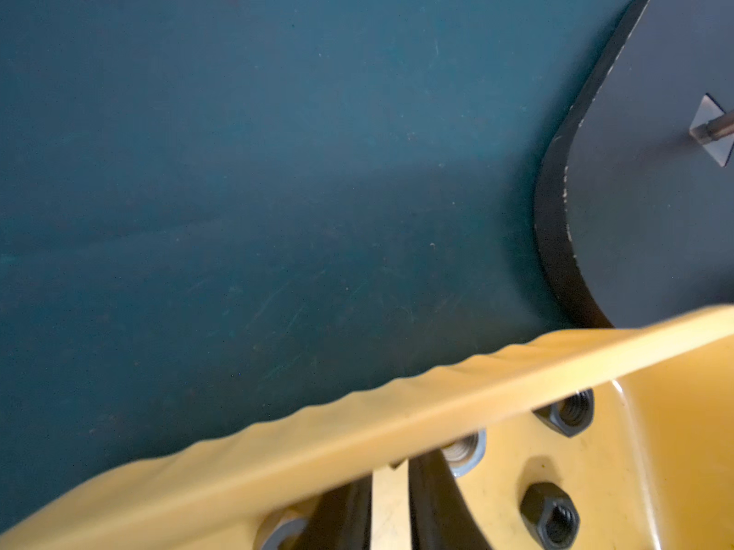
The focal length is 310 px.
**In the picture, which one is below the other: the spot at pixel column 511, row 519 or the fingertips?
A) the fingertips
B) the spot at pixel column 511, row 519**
B)

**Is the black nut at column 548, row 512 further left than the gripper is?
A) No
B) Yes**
A)

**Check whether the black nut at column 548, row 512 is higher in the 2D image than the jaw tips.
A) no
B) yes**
A)

